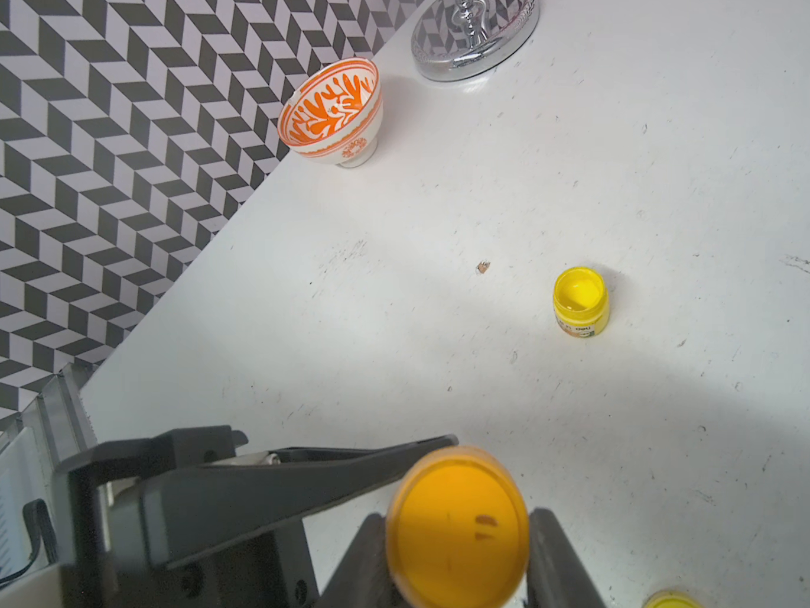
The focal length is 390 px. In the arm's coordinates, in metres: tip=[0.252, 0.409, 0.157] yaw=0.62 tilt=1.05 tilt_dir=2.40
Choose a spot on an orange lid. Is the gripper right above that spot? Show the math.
Orange lid: at (456, 520)
Where the gripper would land: (438, 534)
Gap right in the picture ≈ 0.005 m
Gap up in the picture ≈ 0.002 m
Picture right, in the arm's axes = (cos(yaw), sin(yaw)) = (cos(0.62), sin(0.62)) = (0.814, 0.581)
Picture up, in the arm's axes = (-sin(yaw), cos(yaw)) = (-0.581, 0.814)
Move = gap right · picture right + gap up · picture up = 0.005 · (0.814, 0.581) + 0.002 · (-0.581, 0.814) = (0.003, 0.005) m
Goal = tip + move = (0.252, 0.409) + (0.003, 0.005) = (0.255, 0.414) m
Length of the move = √(0.003² + 0.005²) = 0.006 m
Lined up (within 0.02 m)? 0.006 < 0.02, so yes
